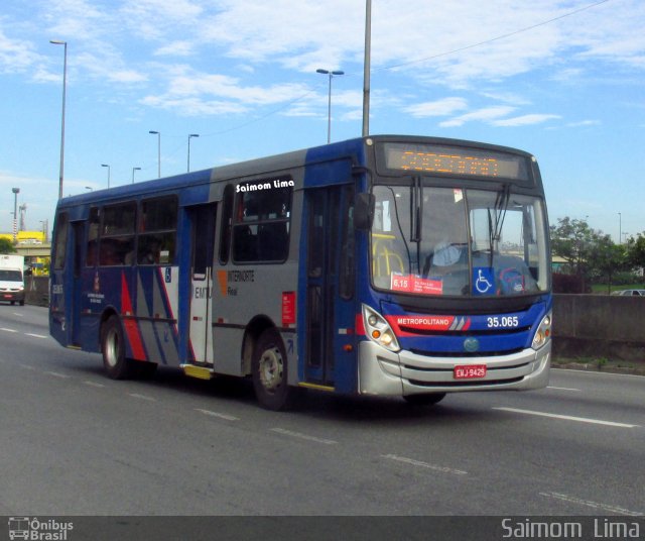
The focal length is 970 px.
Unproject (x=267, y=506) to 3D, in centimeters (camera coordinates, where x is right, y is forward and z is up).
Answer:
(-39, 684, -166)

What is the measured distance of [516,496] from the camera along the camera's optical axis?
7035 millimetres

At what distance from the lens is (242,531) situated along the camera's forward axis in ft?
20.3

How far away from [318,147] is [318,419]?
3.08 meters

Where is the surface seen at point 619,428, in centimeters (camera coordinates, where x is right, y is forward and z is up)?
(315, 1027, -167)

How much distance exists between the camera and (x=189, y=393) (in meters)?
13.9

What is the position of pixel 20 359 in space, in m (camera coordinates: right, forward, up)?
(-5.87, 18.83, -1.74)

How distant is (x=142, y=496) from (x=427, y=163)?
192 inches

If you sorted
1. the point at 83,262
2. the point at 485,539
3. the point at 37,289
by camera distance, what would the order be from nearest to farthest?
1. the point at 485,539
2. the point at 83,262
3. the point at 37,289

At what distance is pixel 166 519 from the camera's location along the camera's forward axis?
651 centimetres

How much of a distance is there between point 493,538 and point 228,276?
703 cm

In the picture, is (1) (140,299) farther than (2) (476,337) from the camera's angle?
Yes

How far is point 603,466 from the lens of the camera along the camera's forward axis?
8141mm

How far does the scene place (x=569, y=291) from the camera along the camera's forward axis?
2856 centimetres

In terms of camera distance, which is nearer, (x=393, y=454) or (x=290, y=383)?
(x=393, y=454)

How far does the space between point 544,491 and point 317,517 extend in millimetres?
1817

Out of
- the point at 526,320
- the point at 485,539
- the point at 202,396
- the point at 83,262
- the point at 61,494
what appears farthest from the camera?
the point at 83,262

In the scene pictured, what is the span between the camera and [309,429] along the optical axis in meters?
10.2

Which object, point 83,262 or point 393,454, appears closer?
point 393,454

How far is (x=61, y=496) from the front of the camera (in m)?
7.20

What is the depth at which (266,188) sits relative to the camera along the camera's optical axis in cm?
1179

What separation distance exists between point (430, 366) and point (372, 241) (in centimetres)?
142

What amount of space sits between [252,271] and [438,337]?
2892 mm
